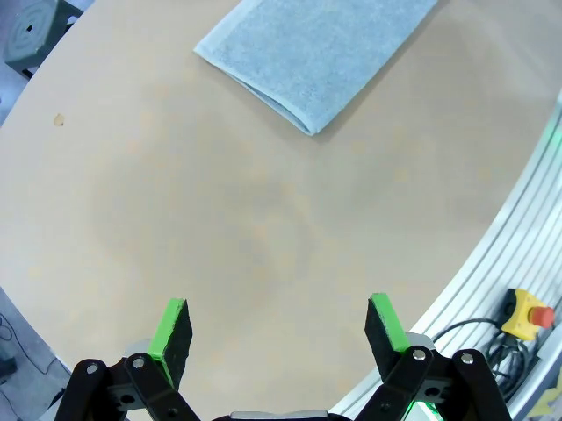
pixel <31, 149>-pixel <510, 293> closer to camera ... pixel <31, 149>
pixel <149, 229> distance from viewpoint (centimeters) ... 32.9
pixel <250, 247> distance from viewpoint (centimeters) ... 33.1
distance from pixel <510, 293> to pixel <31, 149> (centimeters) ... 80.1
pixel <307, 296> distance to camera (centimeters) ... 33.4
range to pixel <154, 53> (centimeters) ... 32.1
